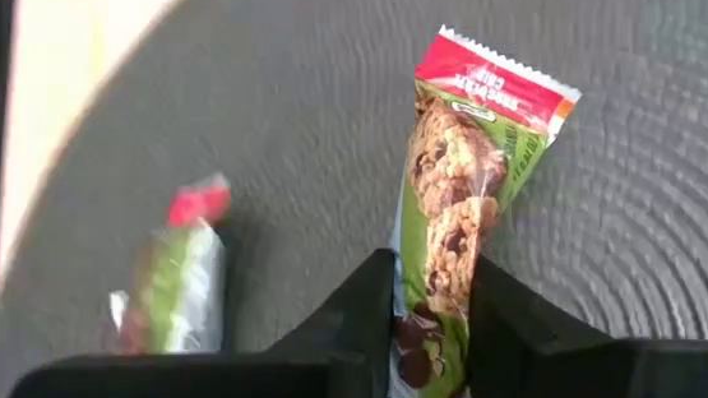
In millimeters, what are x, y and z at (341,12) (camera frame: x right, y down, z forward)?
(-4, -67, 147)

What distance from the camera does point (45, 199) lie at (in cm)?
16.5

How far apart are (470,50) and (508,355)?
0.07 meters

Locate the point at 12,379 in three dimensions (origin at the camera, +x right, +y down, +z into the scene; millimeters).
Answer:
(-115, 61, 147)

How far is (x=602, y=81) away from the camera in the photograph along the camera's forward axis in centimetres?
11.5

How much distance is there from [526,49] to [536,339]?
9.7 centimetres

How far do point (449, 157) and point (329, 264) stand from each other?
5.3 cm

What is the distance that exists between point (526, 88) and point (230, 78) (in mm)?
106

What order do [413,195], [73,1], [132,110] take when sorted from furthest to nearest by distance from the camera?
[73,1], [132,110], [413,195]

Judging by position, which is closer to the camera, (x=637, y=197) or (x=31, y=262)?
(x=637, y=197)

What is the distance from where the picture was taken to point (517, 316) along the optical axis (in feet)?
0.21

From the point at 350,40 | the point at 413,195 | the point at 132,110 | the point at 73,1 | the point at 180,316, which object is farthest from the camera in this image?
the point at 73,1

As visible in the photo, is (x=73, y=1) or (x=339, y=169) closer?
(x=339, y=169)

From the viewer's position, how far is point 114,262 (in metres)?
0.15

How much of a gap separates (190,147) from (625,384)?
14.5 cm

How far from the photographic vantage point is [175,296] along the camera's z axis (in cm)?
12.1

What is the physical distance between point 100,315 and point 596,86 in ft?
0.57

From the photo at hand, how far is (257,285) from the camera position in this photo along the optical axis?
5.10 inches

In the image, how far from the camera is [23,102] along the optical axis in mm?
186

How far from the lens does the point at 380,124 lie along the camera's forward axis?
0.429ft

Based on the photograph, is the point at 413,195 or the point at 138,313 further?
the point at 138,313

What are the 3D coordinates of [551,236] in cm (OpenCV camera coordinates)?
(5.3, 1.0, 10.8)

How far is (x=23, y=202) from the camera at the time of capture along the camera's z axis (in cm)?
16.9
